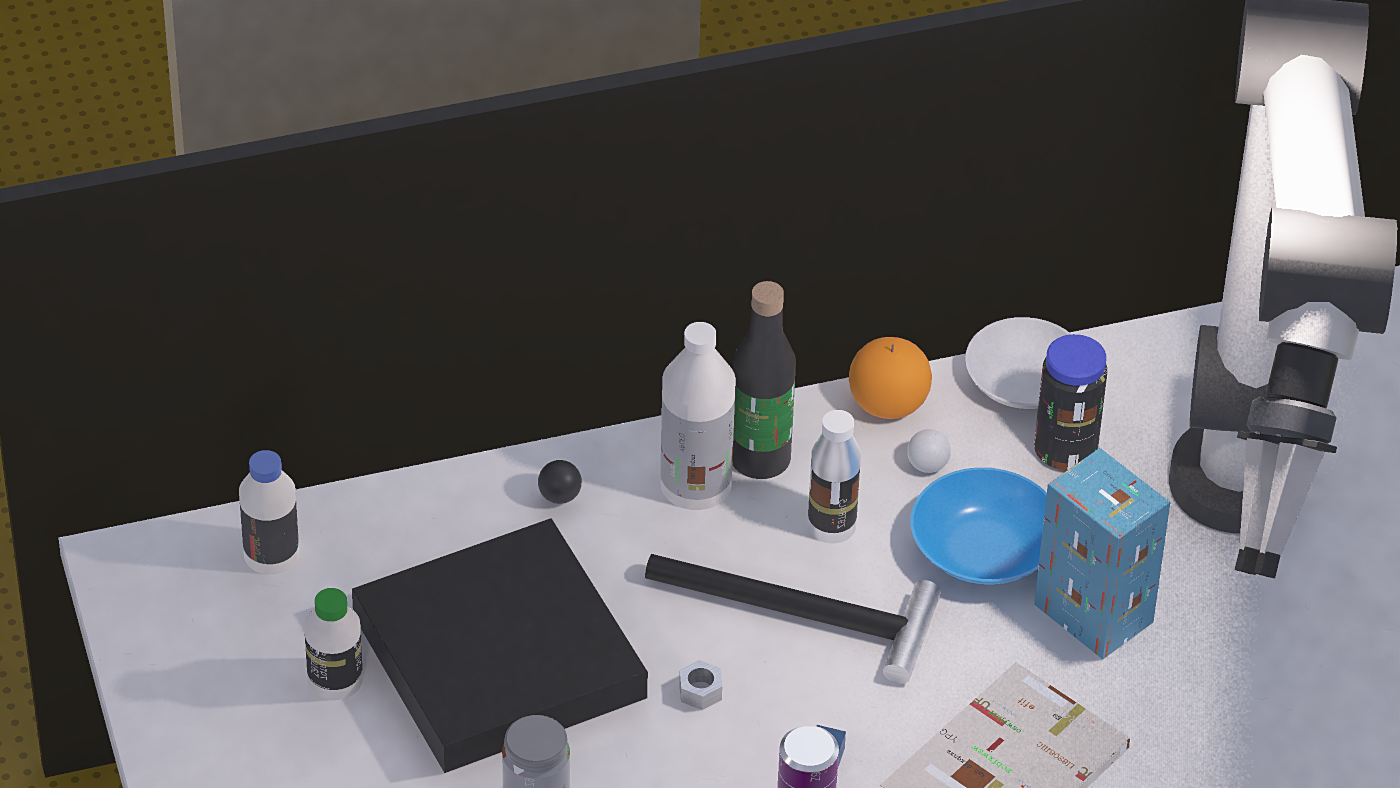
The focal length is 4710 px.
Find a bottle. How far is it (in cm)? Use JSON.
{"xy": [697, 423], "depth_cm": 448.1}
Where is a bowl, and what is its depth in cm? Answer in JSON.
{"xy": [981, 524], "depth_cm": 456.2}
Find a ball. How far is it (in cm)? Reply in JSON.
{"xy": [559, 481], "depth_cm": 454.3}
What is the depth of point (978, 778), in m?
4.34
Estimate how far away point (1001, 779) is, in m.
4.34
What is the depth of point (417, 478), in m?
4.59
